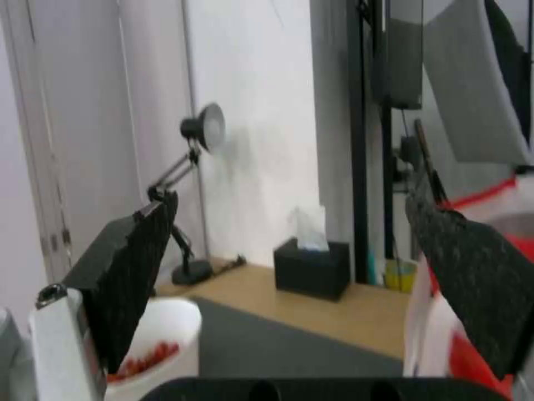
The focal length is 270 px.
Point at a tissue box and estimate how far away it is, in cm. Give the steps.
Location: (314, 273)
Edges: (274, 264), (349, 272)
Size in pixels = √((349 − 274)² + (272 − 264)²) = 75 px
Physical size ≈ 22.2 cm
Distance from the camera = focal length × physical size / size in pixels = 270 × 22.2 / 75 = 79.9 cm
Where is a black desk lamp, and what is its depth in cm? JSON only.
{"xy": [204, 131], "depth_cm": 81.9}
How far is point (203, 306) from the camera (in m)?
0.802
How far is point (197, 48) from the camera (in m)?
1.043
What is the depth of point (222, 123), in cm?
89.1
